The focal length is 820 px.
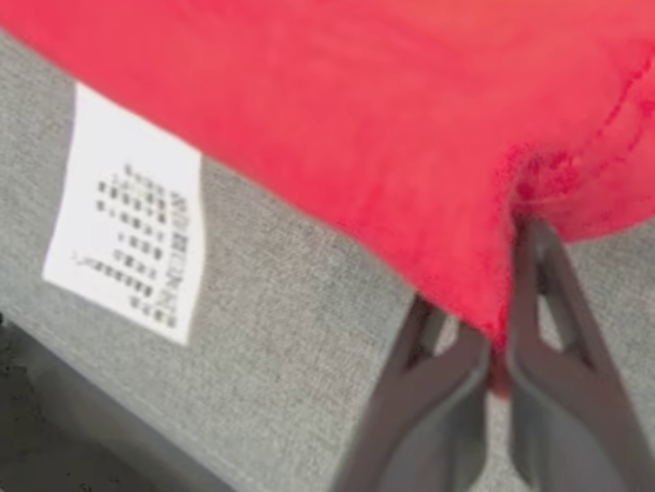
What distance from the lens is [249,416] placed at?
20.8 centimetres

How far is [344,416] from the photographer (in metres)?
0.192

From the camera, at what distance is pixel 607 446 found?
67 mm

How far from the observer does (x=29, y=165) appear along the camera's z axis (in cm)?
23.2

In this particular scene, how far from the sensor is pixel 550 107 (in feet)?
0.434

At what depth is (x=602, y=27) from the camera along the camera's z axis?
136 mm

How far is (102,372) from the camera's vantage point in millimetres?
234

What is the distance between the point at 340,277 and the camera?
18.5 cm

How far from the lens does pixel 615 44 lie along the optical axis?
0.135 meters
